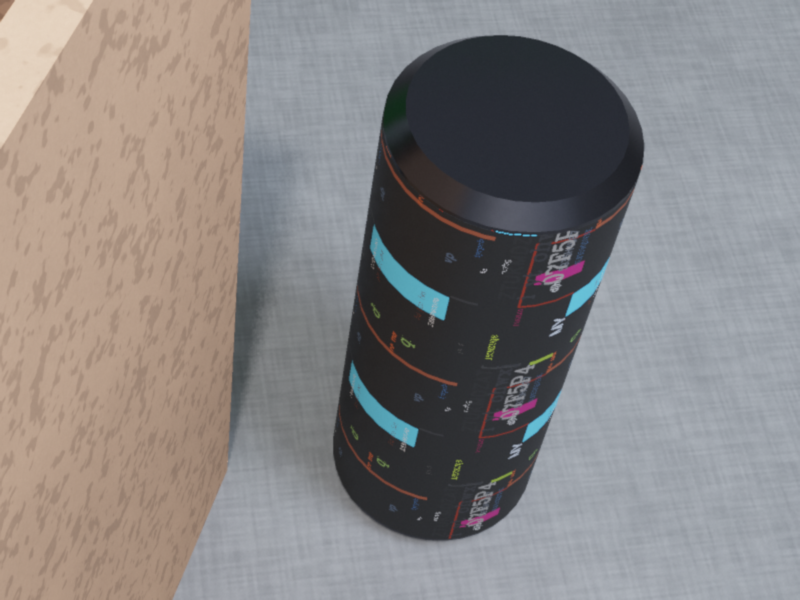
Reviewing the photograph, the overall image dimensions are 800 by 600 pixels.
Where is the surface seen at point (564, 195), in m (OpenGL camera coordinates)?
(0.031, 0.020, -0.297)

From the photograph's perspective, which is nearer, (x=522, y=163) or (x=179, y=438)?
(x=522, y=163)

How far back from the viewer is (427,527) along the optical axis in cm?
39.1

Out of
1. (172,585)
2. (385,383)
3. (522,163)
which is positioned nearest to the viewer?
(522,163)

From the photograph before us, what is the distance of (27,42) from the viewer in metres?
0.187

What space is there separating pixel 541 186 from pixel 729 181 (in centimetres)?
20.5

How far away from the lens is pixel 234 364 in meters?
0.426

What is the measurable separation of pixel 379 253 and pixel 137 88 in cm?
11.1

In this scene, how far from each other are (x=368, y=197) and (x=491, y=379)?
0.142 meters

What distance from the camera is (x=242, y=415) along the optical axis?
0.417 metres

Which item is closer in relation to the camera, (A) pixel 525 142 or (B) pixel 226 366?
(A) pixel 525 142

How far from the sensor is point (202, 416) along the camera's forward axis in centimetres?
34.9

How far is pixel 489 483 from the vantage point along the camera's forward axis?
1.237 feet

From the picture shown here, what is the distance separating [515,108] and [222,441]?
4.92 inches

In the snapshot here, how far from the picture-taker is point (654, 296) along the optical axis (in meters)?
0.457

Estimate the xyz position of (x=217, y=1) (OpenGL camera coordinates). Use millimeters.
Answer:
(-30, 48, -252)

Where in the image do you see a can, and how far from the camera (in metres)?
(477, 276), 0.308 metres

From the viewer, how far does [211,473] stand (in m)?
0.384
